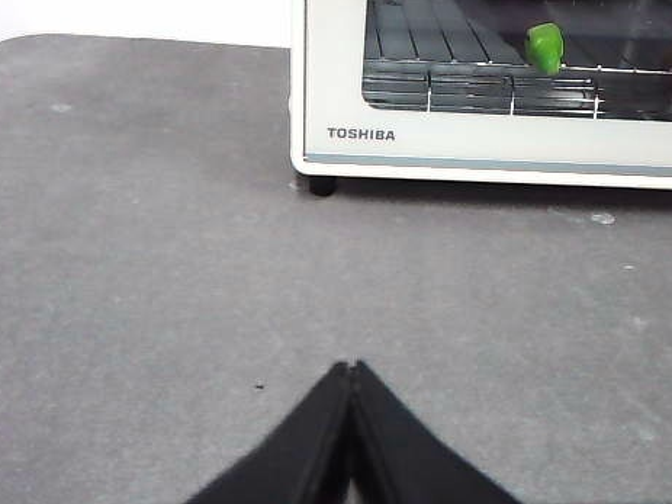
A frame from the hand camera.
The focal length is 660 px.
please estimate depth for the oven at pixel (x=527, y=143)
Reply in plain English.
The range from the camera to the oven at pixel (x=527, y=143) is 40.6 cm.
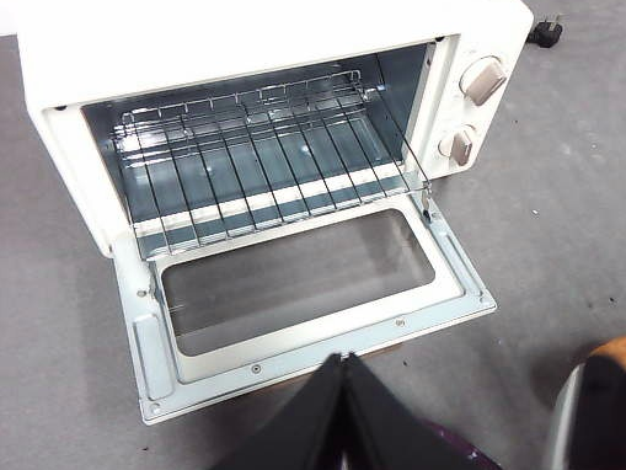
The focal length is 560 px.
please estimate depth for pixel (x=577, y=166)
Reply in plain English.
The range from the camera to pixel (x=577, y=166) is 61.6 cm.
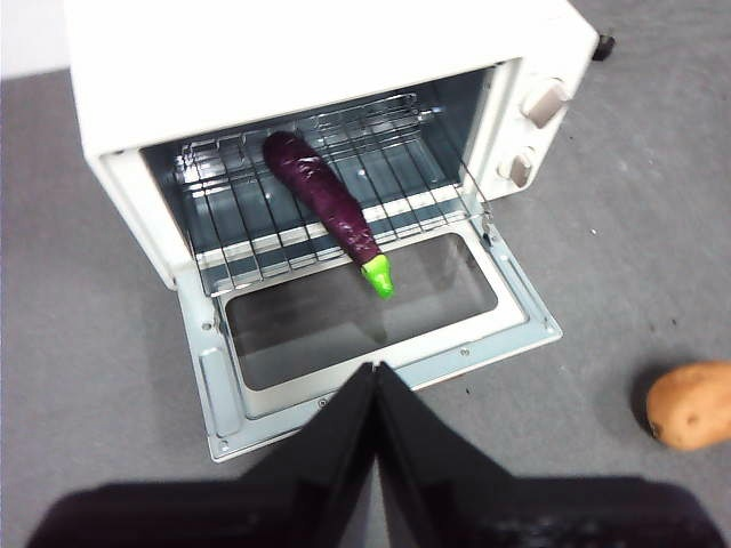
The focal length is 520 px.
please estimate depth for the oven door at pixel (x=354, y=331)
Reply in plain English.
The range from the camera to the oven door at pixel (x=354, y=331) is 47.6 cm.
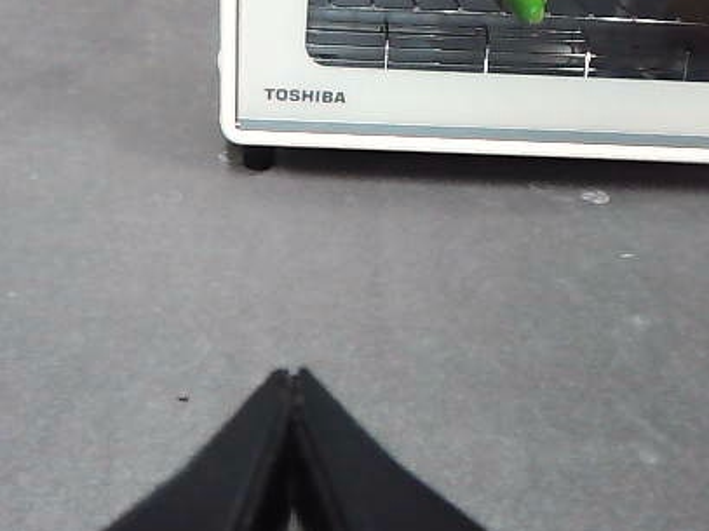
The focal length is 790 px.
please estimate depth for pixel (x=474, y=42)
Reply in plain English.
The range from the camera to pixel (x=474, y=42) is 39.3 cm.
